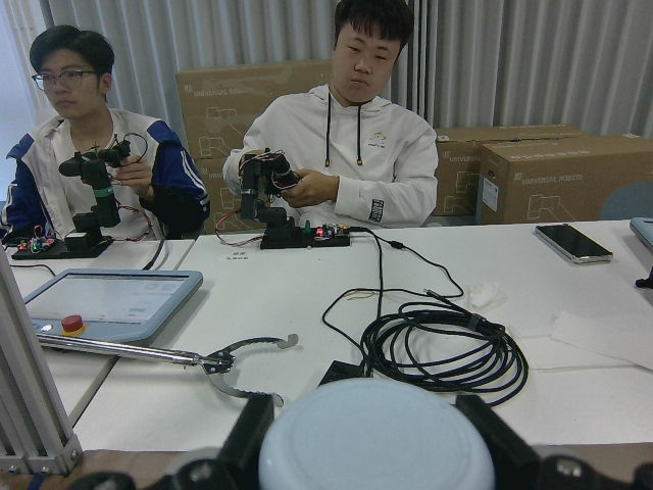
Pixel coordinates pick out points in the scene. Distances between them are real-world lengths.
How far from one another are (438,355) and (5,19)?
11.382 feet

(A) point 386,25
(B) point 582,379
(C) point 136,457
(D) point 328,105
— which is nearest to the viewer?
(C) point 136,457

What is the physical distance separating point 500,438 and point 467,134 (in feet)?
9.985

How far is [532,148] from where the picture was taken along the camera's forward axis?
258.2cm

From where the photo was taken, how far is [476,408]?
143mm

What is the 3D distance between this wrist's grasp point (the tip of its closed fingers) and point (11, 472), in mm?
437

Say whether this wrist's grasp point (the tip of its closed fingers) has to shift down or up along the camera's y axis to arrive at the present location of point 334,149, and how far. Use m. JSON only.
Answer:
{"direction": "up", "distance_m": 0.319}

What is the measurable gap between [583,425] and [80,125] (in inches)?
53.57

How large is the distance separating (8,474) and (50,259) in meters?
0.702

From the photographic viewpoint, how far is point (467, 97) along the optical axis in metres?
3.056

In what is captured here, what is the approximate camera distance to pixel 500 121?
3.156 m

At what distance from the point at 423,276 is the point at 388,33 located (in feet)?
2.183

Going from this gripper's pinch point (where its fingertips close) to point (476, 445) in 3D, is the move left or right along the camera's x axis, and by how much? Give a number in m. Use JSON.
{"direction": "right", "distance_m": 0.026}

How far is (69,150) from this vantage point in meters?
1.330

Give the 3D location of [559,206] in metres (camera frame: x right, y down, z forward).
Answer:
(1.228, -0.204, 2.522)

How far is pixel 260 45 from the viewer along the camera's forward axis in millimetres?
2975

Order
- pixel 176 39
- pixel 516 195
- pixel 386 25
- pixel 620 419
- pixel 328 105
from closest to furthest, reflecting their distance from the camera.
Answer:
pixel 620 419
pixel 386 25
pixel 328 105
pixel 516 195
pixel 176 39

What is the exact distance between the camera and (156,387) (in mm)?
657

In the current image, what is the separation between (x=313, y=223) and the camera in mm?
1234

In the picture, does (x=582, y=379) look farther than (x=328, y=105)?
No

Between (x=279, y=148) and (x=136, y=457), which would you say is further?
(x=279, y=148)

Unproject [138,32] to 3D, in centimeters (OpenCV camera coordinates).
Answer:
(-118.4, -132.4, 294.4)

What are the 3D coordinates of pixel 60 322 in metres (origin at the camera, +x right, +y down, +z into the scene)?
(-0.426, 0.122, 0.752)

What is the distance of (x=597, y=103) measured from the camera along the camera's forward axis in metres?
3.116

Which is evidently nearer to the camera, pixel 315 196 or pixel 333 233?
pixel 333 233

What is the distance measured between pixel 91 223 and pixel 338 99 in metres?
0.718

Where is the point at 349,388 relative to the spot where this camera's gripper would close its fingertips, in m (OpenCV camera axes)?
(-0.006, -0.015, -0.019)
